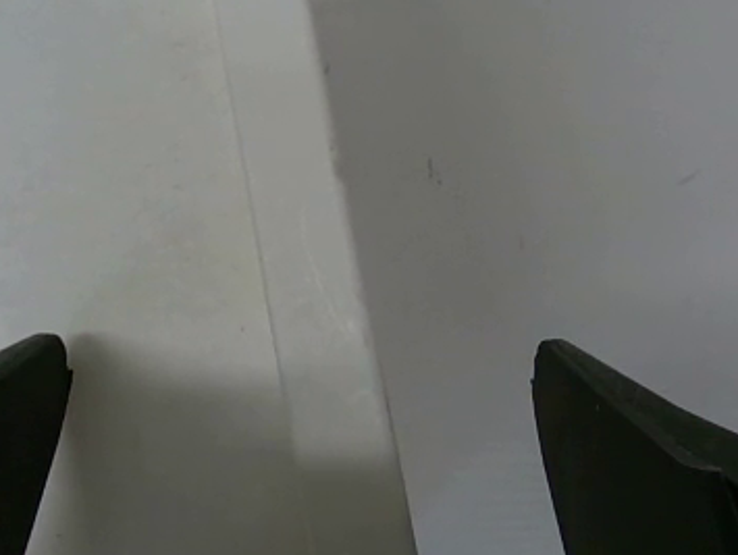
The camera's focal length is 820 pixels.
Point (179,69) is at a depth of 0.156m.
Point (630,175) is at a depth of 0.399m.
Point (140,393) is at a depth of 0.151m.
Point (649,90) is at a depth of 0.403m.
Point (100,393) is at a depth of 0.151m.
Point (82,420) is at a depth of 0.150m.
